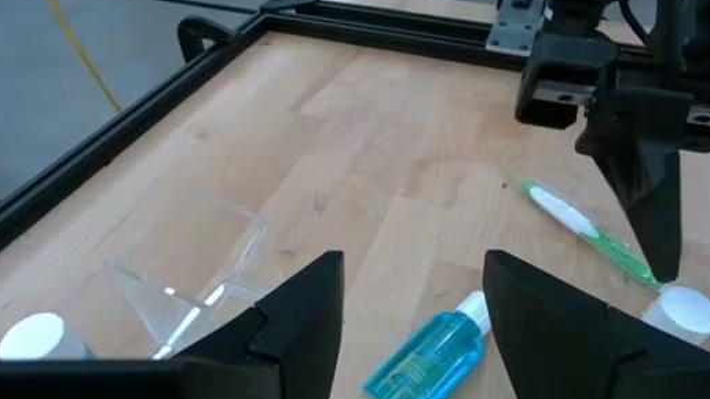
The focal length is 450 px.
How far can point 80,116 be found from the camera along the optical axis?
190.7 centimetres

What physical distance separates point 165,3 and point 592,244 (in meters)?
3.011

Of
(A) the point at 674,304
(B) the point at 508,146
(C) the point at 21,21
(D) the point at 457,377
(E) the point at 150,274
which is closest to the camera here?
(A) the point at 674,304

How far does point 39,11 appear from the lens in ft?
8.848

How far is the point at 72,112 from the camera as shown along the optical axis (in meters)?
1.935

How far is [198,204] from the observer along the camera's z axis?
1.178 ft

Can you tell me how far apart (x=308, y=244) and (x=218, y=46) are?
30.5 cm

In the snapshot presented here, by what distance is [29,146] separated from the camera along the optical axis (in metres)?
1.775

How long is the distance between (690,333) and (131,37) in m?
2.776

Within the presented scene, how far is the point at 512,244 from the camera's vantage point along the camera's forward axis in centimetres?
31.7

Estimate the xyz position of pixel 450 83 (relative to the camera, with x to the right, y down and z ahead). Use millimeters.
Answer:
(102, -125, 471)

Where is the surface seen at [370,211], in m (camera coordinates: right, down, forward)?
(0.012, 0.009, 0.346)

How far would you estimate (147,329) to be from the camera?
0.929ft

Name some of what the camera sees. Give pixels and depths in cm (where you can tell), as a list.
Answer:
- teal bottle (425, 358): 24.2 cm
- green toothbrush (592, 233): 31.0 cm
- clear plastic holder (189, 266)

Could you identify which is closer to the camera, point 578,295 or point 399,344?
point 578,295

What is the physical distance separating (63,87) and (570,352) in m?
2.501

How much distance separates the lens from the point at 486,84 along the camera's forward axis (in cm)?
46.6

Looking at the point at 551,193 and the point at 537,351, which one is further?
the point at 551,193
